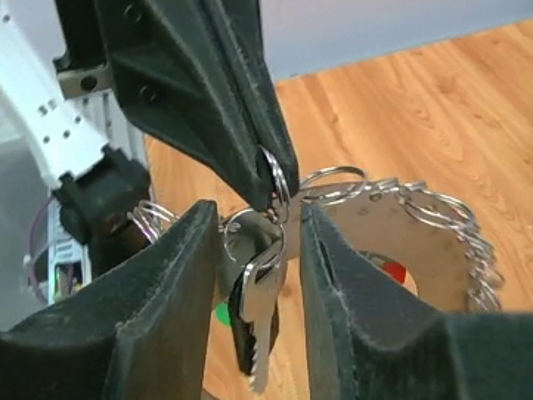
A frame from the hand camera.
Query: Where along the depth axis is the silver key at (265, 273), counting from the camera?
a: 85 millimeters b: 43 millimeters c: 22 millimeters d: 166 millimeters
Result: d: 166 millimeters
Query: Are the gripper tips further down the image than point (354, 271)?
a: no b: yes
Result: a: no
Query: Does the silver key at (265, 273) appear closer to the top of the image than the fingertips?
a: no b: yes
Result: a: no
